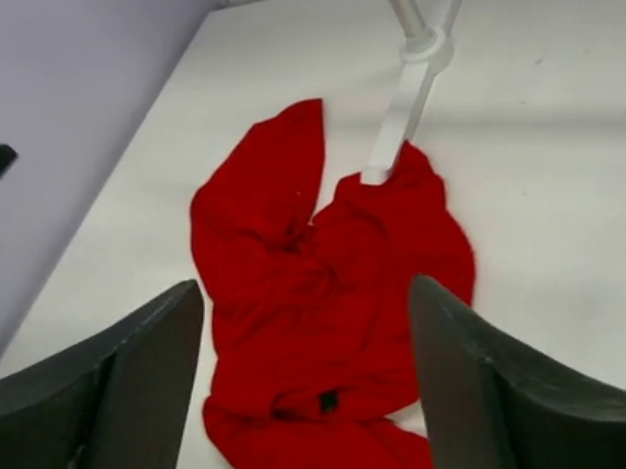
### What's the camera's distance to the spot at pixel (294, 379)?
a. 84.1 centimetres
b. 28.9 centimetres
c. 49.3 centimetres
c.

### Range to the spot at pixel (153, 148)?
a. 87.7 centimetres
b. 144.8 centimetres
a.

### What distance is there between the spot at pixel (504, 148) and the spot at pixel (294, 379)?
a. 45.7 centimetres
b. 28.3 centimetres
b.

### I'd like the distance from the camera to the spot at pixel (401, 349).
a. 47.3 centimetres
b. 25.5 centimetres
a.

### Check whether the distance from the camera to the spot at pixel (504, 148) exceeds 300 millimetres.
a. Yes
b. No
a.

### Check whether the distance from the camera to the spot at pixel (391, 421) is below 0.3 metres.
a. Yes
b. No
b.

